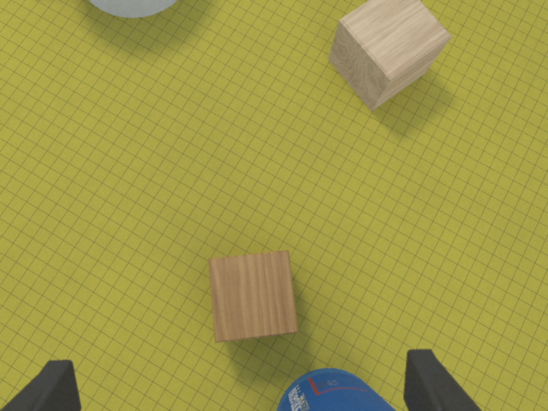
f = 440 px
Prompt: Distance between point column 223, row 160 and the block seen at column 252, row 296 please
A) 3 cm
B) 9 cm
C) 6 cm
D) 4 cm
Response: B

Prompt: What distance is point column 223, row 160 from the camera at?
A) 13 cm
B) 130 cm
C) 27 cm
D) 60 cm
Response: C

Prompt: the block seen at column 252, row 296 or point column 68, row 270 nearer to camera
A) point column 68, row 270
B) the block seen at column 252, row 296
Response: B

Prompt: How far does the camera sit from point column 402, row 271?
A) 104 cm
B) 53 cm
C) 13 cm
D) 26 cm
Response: D

